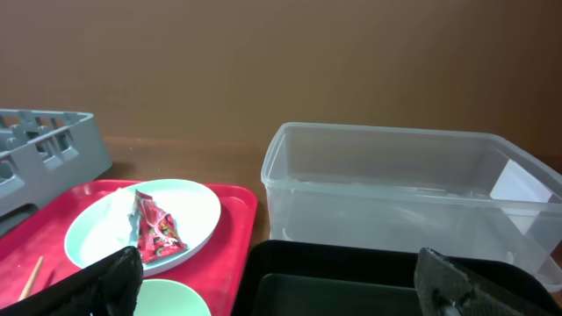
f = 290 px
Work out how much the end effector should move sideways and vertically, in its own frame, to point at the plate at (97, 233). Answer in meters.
0.234m to the left / 0.169m down
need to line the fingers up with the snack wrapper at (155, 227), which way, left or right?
left
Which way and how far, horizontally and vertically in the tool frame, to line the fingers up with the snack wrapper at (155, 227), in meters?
0.157m to the left / 0.161m down
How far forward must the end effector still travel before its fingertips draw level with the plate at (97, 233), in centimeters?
21.5cm
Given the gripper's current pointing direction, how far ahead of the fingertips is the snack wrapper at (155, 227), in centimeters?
21.8cm
